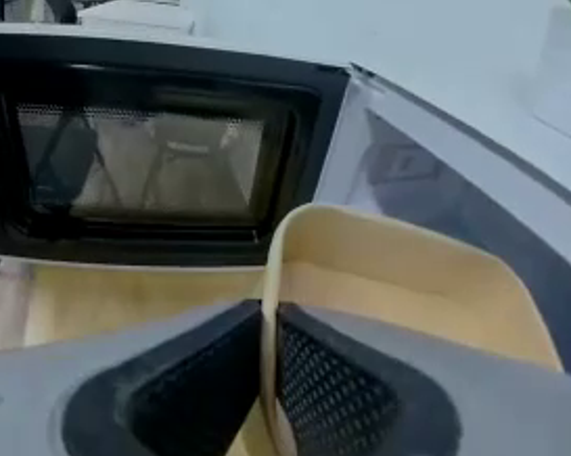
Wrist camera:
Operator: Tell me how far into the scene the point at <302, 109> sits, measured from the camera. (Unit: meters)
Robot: ~0.252 m
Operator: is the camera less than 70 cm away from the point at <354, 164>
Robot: Yes
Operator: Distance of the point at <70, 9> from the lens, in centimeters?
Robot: ~190.3 cm
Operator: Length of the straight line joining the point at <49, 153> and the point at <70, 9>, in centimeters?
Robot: ~288.1 cm
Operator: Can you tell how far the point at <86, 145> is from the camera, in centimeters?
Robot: ~23.3 cm
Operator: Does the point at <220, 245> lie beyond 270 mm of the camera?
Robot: Yes
